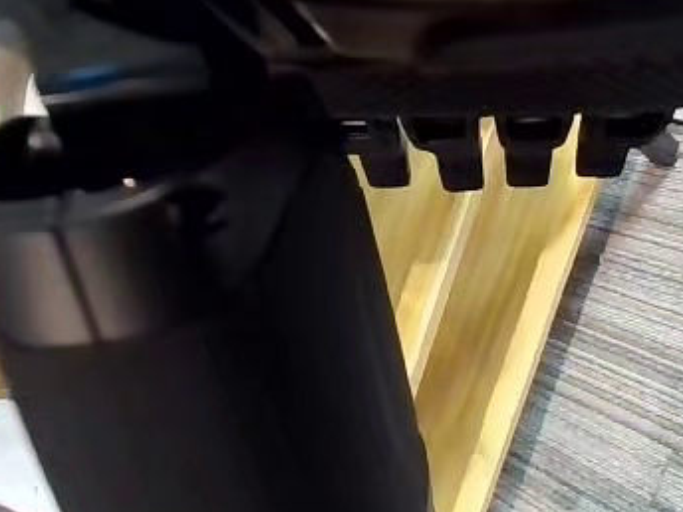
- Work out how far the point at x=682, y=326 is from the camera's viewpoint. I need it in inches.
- 21 inches
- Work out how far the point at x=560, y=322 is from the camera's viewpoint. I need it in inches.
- 25 inches
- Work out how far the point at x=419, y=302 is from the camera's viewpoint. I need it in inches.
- 17 inches
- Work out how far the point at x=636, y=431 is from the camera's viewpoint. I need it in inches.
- 22 inches
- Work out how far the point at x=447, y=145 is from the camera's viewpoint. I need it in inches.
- 4 inches
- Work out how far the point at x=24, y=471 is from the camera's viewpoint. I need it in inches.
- 14 inches
